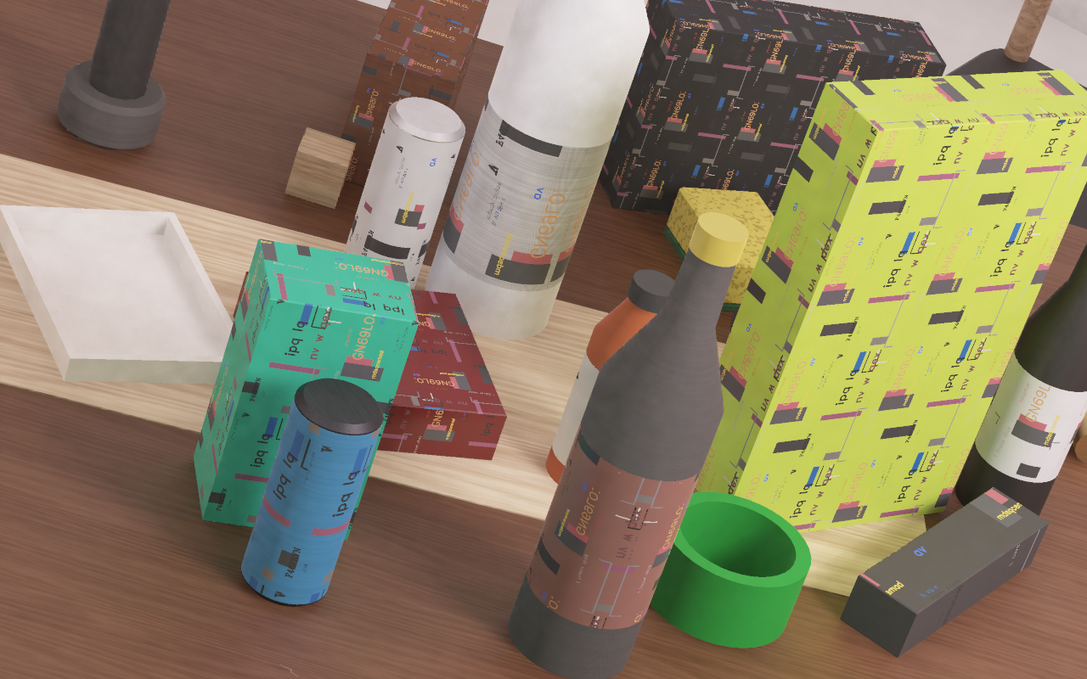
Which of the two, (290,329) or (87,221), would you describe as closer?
(290,329)

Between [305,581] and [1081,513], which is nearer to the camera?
[305,581]

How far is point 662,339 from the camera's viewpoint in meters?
2.076

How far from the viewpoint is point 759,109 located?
8.719ft

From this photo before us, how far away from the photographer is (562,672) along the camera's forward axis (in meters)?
2.172

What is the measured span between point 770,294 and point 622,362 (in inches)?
8.15

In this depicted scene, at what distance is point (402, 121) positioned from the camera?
7.891 ft

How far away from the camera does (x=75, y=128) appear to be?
252.7 centimetres

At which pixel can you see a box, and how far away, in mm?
(894, 292), 2281 mm

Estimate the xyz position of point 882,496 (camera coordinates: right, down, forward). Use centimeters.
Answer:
(22.4, 10.4, 240.6)

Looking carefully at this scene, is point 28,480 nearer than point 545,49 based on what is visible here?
Yes

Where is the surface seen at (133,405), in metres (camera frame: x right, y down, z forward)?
(-0.256, 0.041, 2.277)

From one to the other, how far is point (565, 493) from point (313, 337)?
0.173 m

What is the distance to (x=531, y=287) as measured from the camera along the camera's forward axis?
2.456m

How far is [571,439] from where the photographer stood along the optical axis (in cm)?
232.8

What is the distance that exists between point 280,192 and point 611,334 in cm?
36.0

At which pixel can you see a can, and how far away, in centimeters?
(407,183), 241.8 centimeters

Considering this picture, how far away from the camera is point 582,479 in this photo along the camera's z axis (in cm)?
211.7

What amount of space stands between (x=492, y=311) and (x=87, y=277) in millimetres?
276
